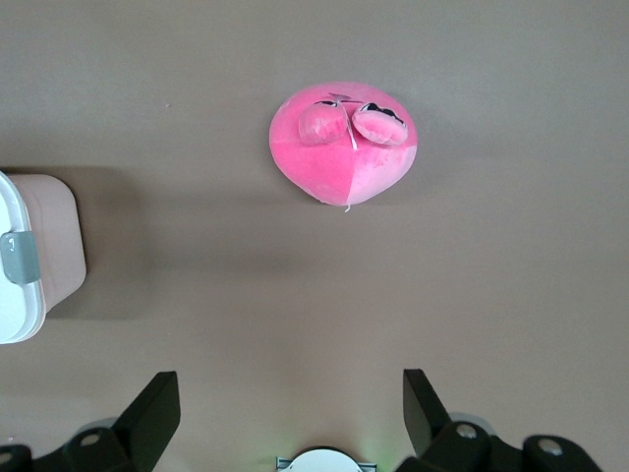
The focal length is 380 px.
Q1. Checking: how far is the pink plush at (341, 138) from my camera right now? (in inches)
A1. approx. 15.8 inches

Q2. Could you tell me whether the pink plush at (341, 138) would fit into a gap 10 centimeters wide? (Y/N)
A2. N

